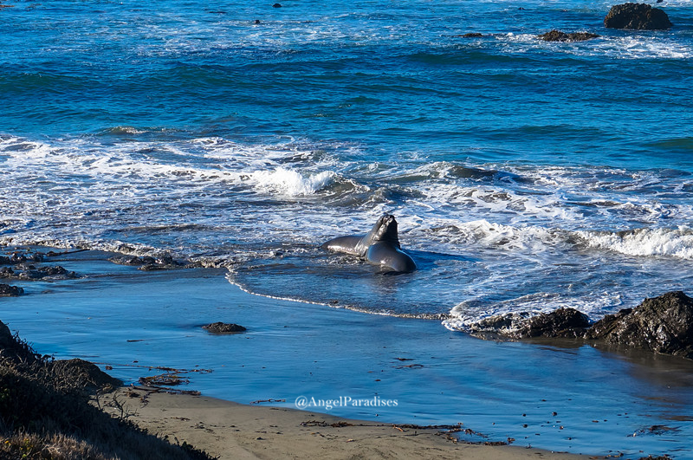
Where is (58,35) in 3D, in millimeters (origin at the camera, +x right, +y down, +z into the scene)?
(-12986, -8787, 70875)

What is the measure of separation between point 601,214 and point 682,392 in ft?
47.4

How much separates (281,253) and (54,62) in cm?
3806

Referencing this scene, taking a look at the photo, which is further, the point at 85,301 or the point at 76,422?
the point at 85,301

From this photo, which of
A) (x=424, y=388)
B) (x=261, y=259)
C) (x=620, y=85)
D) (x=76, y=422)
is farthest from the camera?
(x=620, y=85)

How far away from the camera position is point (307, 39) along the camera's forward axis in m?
68.2

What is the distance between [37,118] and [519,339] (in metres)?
32.8

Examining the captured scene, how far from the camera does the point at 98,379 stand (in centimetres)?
1095

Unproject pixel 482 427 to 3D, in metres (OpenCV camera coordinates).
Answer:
(0.87, 1.26, 10.00)

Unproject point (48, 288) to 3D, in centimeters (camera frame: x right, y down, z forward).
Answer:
(-349, 69, 1844)

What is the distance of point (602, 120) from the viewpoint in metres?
42.3

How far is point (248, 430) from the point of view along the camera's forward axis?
965 cm

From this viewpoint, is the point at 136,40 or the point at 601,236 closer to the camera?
the point at 601,236

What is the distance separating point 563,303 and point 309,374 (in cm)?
597

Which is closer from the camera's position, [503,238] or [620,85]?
[503,238]

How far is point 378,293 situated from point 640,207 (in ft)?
30.1

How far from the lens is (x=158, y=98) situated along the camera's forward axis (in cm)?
5044

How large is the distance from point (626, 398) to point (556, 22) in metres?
66.9

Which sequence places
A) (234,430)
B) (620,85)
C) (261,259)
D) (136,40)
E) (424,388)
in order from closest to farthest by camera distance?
1. (234,430)
2. (424,388)
3. (261,259)
4. (620,85)
5. (136,40)

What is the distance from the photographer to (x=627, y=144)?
121 feet

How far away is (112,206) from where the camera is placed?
27828mm

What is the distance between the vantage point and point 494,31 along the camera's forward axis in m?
71.8

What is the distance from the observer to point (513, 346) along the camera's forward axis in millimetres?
14828
